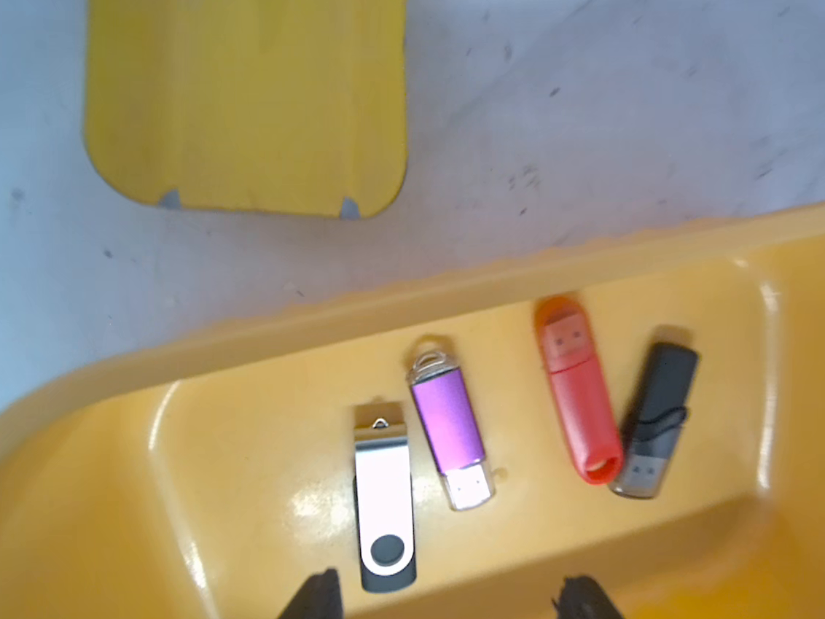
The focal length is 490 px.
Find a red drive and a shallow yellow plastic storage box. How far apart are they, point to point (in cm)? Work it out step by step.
Red drive: pixel (563, 326), depth ≈ 15.7 cm
Shallow yellow plastic storage box: pixel (130, 521), depth ≈ 14.2 cm
Gap across the image ≈ 13.9 cm
Depth gap = 15.7 - 14.2 = 1.5 cm
Straight-line distance = √(gap across the image² + depth gap²) = √(13.9² + 1.5²) = 14.0 cm
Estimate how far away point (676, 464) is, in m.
0.19
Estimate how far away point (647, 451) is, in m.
0.17
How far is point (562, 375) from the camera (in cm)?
16.0
